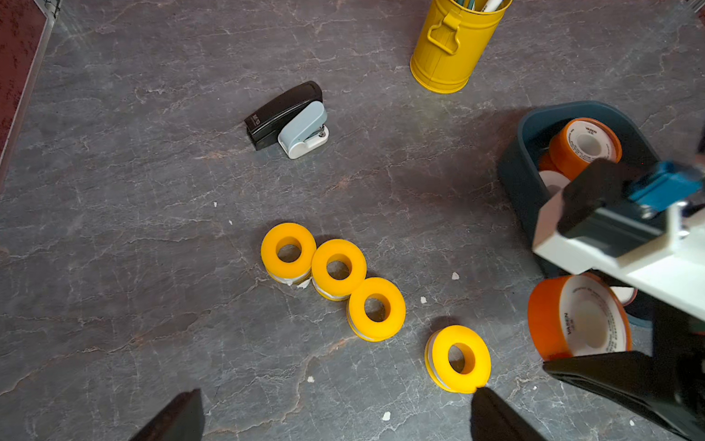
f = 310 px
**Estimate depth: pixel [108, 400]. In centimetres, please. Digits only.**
26.3

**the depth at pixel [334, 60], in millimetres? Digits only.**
468

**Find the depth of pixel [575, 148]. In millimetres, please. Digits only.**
391

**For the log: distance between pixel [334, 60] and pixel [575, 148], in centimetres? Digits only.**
33.8

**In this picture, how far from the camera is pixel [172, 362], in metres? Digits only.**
0.282

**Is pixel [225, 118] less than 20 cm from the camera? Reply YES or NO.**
NO

